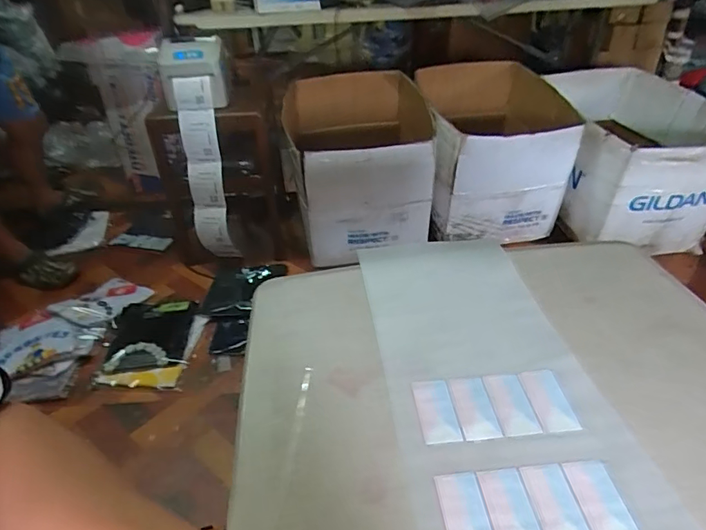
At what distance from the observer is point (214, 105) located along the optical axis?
4.284ft

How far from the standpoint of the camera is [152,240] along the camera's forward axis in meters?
1.644

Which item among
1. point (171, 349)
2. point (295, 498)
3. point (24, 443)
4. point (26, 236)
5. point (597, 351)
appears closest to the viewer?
point (24, 443)

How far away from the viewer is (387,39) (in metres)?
2.422

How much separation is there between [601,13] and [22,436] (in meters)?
2.322

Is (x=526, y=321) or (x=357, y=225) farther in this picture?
(x=357, y=225)

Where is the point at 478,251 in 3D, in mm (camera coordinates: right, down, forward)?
(146, -15, 548)

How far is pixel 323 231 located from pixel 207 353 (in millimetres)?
513

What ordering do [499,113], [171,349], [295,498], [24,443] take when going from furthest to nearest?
[499,113] → [171,349] → [295,498] → [24,443]

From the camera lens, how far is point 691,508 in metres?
0.320

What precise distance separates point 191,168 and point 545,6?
1.369 metres

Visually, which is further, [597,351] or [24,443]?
[597,351]

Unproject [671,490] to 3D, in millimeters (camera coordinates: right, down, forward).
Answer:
(222, 157, 330)

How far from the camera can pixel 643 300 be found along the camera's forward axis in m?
0.483

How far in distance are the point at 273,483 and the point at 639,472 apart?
264mm

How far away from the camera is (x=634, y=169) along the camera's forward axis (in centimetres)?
136.4

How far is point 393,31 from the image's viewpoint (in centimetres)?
244.5

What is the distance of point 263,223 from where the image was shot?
71.27 inches

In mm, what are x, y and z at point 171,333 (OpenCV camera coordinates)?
(-502, 190, 1308)

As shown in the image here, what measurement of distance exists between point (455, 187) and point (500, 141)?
193 mm

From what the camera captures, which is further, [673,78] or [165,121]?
[673,78]

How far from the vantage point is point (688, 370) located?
0.407 meters

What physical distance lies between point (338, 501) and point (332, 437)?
5.3 cm
